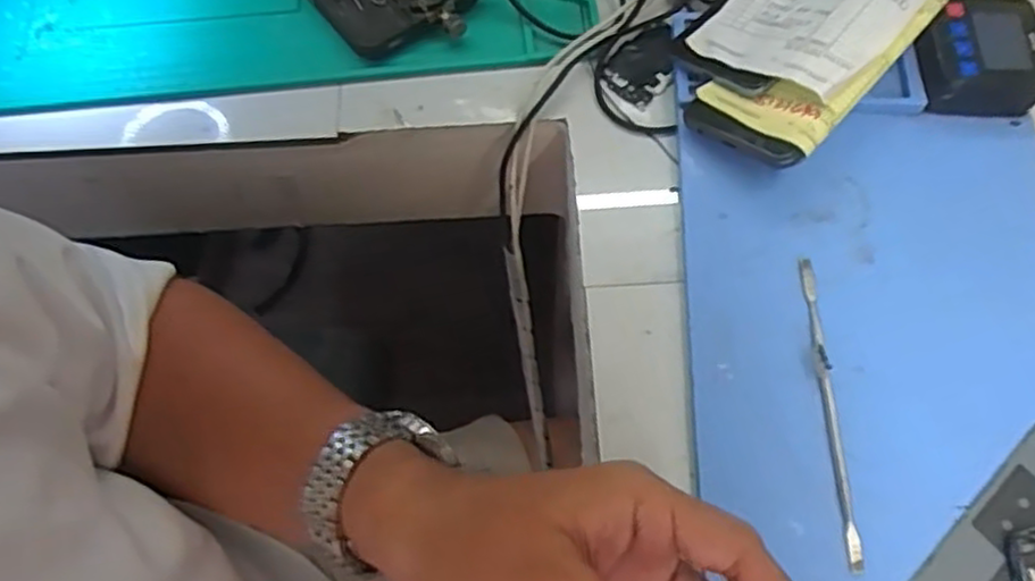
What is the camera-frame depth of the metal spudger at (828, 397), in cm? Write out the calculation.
Opposite edges: (802, 258), (858, 574)
Actual size across the view ≈ 16.2 cm
Apparent size = √((858 - 802)² + (574 - 258)²) = 321 px
Focal length ≈ 780 px
Depth = focal length · actual size / apparent size = 780 · 16.2 / 321 = 39.4 cm
